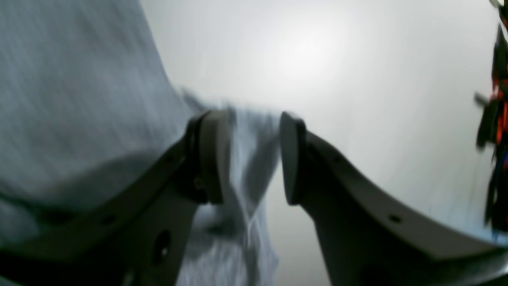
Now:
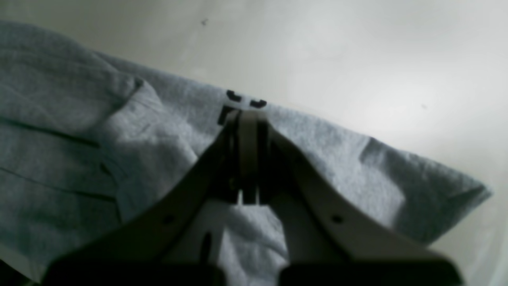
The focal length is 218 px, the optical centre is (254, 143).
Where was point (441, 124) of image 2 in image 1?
[270, 69]
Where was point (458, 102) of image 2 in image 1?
[284, 43]
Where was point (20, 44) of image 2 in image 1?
out of view
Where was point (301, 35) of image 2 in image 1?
out of view
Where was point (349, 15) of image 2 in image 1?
out of view
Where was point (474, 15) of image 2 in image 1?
out of view
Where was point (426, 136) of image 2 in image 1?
[256, 84]
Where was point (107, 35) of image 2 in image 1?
out of view
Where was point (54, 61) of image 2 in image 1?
out of view
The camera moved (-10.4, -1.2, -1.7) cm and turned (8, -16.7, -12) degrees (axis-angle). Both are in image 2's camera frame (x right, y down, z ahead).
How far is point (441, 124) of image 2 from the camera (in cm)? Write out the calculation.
Same point in image 1: (270, 69)
Lens distortion: small
Without the rotation = (270, 69) rotated by (-8, 16.7, 12) degrees = (348, 109)
Parallax in x = 348 − 441 = -93 px
Pixels from centre = 348 − 254 = 94 px
Depth = (focal length × move right − pixels from centre × move ahead) / parallax = (218 × (-10.4) − 94 × (-1.7)) / (-93) = (-2267.2 − (-159.8)) / (-93) = -2107.4 / (-93) = 22.7 cm
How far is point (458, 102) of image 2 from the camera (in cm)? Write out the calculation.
Same point in image 1: (284, 43)
Lens distortion: small
Without the rotation = (284, 43) rotated by (-8, 16.7, 12) degrees = (368, 85)
Parallax in x = 368 − 458 = -90 px
Pixels from centre = 368 − 254 = 114 px
Depth = (focal length × move right − pixels from centre × move ahead) / parallax = (218 × (-10.4) − 114 × (-1.7)) / (-90) = (-2267.2 − (-193.8)) / (-90) = -2073.4 / (-90) = 23.0 cm
